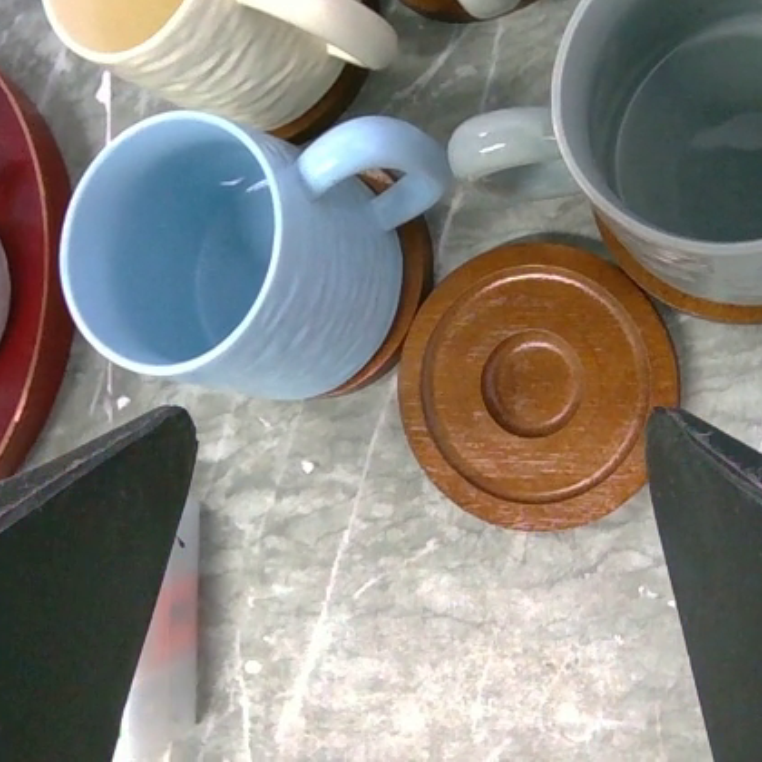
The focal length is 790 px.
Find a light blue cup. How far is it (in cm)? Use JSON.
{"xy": [227, 244], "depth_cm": 34.7}
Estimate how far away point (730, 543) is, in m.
0.104
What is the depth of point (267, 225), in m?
0.349
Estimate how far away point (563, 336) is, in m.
0.297
